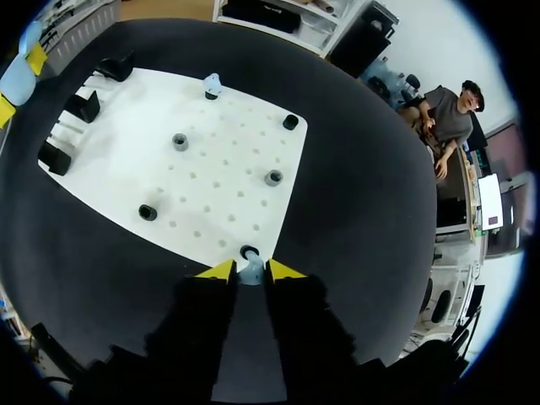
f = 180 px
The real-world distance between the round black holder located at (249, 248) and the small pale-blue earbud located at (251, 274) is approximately 4.4 cm.
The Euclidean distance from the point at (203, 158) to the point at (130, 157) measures 6.7 cm.
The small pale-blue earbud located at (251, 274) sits 9.0 cm from the camera.
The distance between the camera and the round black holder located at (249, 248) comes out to 13.4 cm.
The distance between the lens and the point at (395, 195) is 20.2 cm.
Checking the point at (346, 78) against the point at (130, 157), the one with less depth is the point at (130, 157).
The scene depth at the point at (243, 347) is 12.0 cm.
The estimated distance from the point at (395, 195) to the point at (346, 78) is 20.7 cm.
